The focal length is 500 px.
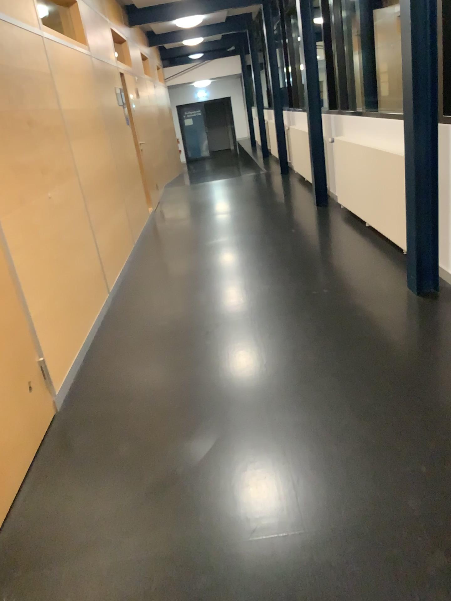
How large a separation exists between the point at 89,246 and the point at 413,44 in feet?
8.61

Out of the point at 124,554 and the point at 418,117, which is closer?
the point at 124,554

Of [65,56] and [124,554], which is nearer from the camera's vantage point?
[124,554]

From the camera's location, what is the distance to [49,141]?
3.37 meters

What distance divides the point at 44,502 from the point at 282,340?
5.23 ft

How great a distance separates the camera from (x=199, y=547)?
174cm

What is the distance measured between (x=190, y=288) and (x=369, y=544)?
2838mm

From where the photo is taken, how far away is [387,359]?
2.69 m

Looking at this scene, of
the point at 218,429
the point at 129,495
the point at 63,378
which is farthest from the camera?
the point at 63,378

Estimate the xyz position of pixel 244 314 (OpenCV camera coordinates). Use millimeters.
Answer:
(140, 146, 3547)

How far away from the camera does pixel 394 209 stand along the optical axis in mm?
4125

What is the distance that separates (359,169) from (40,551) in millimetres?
4092

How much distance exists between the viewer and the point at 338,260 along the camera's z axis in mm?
4262

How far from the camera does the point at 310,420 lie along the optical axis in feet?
7.57

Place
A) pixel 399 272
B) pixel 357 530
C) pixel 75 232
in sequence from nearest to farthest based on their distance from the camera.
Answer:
pixel 357 530, pixel 75 232, pixel 399 272

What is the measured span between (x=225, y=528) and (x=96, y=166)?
12.1ft

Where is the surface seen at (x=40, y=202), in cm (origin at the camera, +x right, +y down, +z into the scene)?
(-109, -54, 296)

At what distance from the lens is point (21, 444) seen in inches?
86.8

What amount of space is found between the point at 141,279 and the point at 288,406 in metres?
2.58

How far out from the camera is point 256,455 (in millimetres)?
2135

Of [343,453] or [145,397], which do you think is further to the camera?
[145,397]

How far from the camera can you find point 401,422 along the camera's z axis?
218cm

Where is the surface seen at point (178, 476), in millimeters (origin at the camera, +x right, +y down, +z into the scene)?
(-191, 760, 2090)
